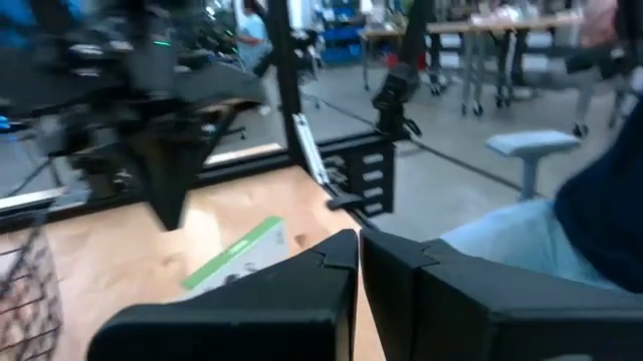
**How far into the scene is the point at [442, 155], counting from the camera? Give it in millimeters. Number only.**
2916

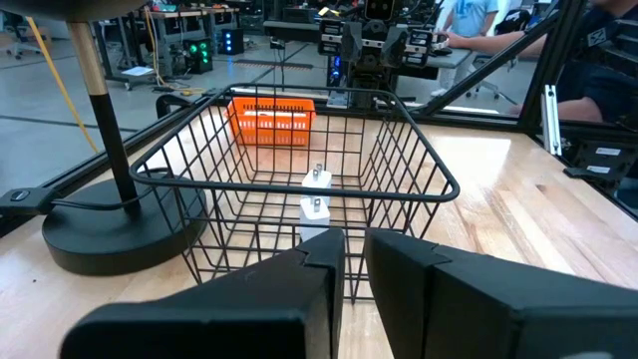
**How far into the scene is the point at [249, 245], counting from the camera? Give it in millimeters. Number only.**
335

